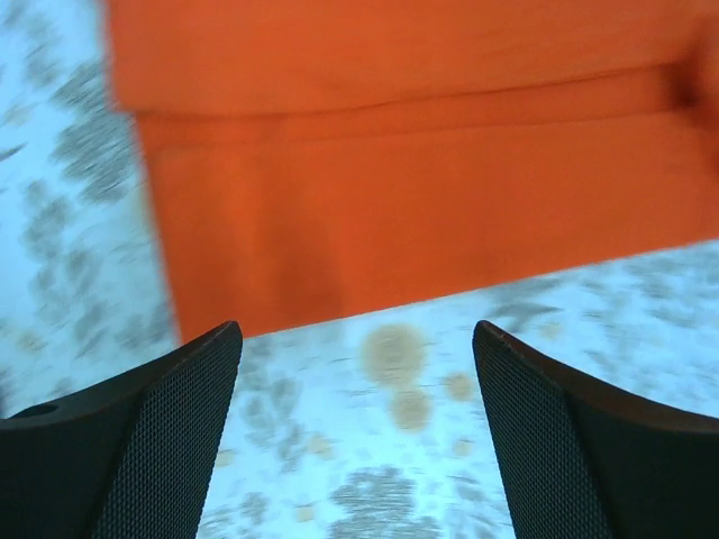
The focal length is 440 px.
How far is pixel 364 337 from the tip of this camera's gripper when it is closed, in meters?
0.15

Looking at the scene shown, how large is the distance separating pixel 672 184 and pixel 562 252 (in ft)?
0.36

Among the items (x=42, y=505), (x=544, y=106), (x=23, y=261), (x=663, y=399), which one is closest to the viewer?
(x=42, y=505)

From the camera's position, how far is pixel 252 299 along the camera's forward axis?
27.6 cm

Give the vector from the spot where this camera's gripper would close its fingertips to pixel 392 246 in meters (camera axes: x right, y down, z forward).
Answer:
(0.023, -0.038, 0.144)

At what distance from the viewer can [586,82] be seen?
32.0 centimetres

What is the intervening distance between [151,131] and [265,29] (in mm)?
93

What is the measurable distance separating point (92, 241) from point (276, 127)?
5.07 inches

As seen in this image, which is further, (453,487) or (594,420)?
(453,487)

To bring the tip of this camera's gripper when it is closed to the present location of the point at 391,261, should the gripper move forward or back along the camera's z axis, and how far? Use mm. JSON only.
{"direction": "forward", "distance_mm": 145}

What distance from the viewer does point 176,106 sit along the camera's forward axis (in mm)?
258

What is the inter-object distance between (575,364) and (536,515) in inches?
10.52

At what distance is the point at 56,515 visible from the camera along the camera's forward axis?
6.4 cm

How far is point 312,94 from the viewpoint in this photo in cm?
27.5

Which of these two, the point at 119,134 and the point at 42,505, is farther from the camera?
the point at 119,134

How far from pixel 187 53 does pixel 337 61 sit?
9.0 centimetres

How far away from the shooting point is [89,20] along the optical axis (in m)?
0.25

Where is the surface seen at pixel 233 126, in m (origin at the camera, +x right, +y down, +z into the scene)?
(-0.077, -0.090, 0.268)

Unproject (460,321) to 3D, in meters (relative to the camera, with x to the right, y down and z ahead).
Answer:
(0.071, 0.033, 0.311)

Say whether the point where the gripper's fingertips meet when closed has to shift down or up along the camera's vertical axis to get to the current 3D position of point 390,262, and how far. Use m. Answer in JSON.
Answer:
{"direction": "up", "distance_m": 0.027}

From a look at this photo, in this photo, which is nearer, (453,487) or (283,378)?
(283,378)

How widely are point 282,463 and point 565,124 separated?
0.31m

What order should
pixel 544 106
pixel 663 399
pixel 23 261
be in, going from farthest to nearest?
pixel 663 399 > pixel 544 106 > pixel 23 261

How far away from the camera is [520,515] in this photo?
10.8 centimetres

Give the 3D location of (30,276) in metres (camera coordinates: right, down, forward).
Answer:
(-0.189, 0.001, 0.251)

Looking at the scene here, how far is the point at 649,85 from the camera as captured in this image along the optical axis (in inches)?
13.05

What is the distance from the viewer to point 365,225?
28.9 cm
